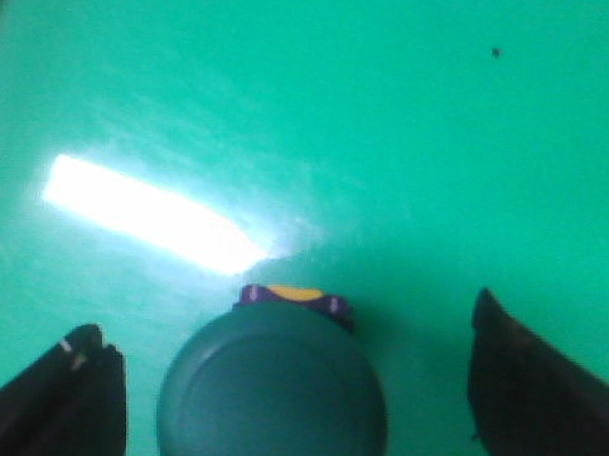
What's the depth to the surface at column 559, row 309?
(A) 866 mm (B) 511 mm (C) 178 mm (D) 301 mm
C

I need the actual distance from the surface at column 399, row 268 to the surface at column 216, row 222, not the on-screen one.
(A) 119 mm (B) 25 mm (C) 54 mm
C

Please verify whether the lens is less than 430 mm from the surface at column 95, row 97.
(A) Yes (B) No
A

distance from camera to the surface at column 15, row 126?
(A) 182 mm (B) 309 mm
A

